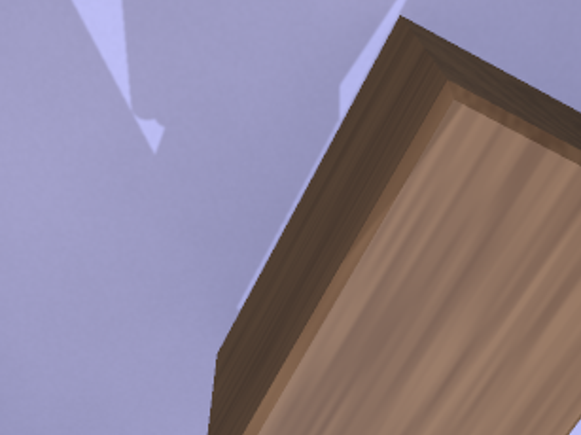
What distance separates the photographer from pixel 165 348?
0.419ft

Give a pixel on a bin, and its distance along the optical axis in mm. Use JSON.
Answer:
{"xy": [101, 157], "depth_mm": 118}

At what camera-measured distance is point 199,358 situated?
0.128m

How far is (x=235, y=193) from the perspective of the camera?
12.0cm

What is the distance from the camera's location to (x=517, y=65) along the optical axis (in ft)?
0.375

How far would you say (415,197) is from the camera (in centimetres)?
8.2

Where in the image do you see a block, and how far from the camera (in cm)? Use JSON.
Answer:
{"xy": [438, 316], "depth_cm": 8.6}
